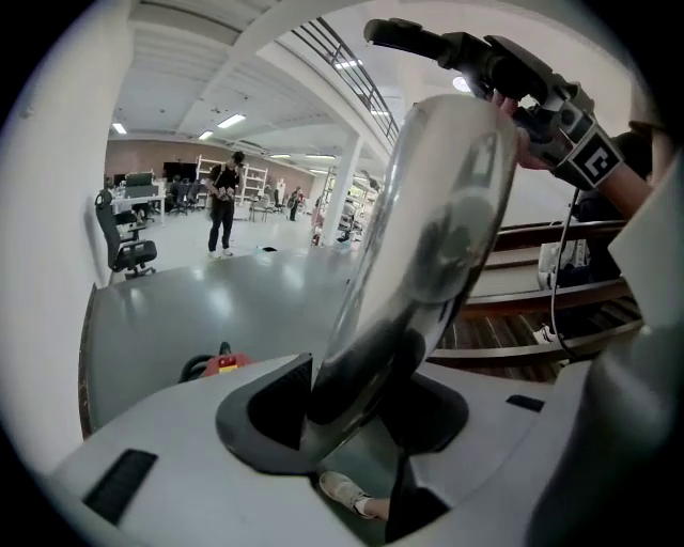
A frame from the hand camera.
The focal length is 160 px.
distance to the spot at (206,181) minus distance to the spot at (481,352):
1.71m
est. distance the spot at (481,352) to the spot at (206,181):
3.79m
